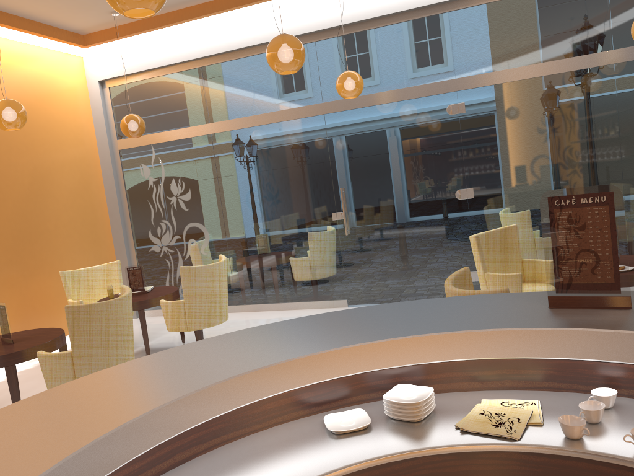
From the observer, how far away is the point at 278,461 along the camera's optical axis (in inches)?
65.7

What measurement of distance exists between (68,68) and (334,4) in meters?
3.83

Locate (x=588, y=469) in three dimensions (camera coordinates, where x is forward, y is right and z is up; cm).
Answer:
(152, 75, -64)

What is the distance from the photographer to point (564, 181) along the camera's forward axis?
20.2ft

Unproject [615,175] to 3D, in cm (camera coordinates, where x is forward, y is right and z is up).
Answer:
(598, 325, 68)

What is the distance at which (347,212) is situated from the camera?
23.0ft

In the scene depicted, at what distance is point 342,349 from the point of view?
1.80m

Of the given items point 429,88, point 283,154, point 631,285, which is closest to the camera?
point 631,285

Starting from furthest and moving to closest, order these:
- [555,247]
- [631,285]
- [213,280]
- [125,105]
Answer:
[125,105]
[213,280]
[631,285]
[555,247]

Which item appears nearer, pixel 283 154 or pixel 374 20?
pixel 374 20

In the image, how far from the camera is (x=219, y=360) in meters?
1.83

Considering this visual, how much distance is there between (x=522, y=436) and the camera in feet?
5.36

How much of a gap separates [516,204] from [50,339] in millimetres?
4992

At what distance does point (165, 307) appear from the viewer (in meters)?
5.52

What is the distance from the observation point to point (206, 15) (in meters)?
6.73

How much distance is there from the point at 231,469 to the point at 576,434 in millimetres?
1007

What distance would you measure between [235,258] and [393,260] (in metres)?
2.22

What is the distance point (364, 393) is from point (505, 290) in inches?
41.7

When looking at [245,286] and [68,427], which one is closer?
[68,427]

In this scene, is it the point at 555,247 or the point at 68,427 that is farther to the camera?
the point at 555,247

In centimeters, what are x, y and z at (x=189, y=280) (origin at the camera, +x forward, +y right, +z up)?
(538, -125, -42)

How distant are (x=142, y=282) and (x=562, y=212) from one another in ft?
16.6

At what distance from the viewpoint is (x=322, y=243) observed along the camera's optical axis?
23.6 feet
